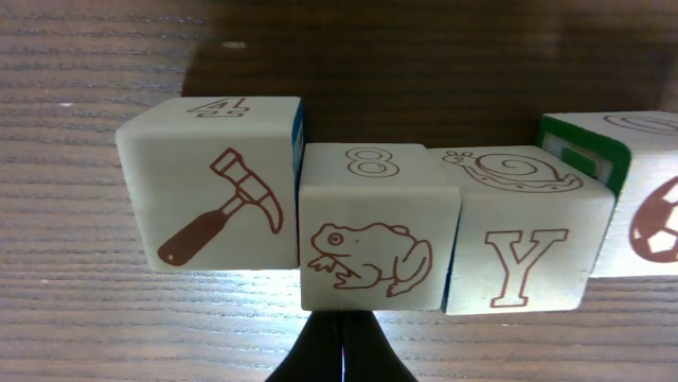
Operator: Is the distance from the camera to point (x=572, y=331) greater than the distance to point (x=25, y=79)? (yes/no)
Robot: yes
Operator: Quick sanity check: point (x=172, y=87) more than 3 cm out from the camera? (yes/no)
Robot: yes
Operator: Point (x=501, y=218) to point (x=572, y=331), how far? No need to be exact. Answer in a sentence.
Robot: The estimated distance from point (x=572, y=331) to point (x=501, y=218) is 9 cm.
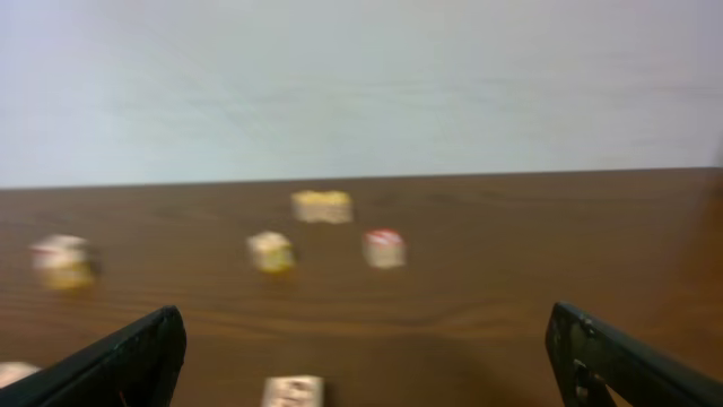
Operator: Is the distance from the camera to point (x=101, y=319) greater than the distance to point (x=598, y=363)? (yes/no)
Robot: yes
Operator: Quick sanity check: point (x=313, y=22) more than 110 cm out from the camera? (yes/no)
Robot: no
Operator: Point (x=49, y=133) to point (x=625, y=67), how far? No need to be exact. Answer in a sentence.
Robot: The estimated distance from point (x=625, y=67) to point (x=49, y=133) is 91 cm.
